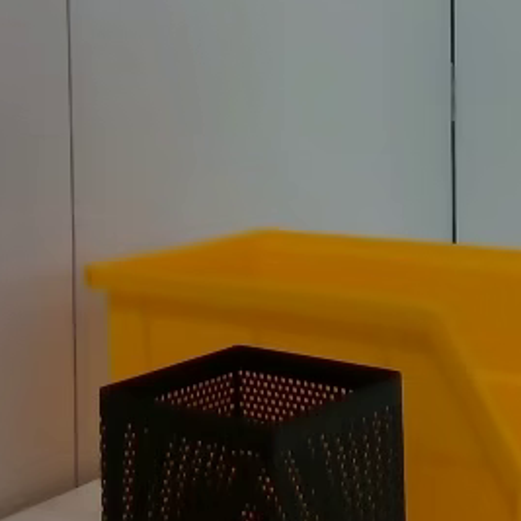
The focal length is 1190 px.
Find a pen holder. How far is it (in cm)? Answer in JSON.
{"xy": [250, 467], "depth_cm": 33.9}
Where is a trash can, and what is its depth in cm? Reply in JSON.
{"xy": [436, 360], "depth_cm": 44.6}
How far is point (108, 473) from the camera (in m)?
0.371
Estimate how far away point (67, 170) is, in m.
0.607
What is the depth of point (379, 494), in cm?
37.7
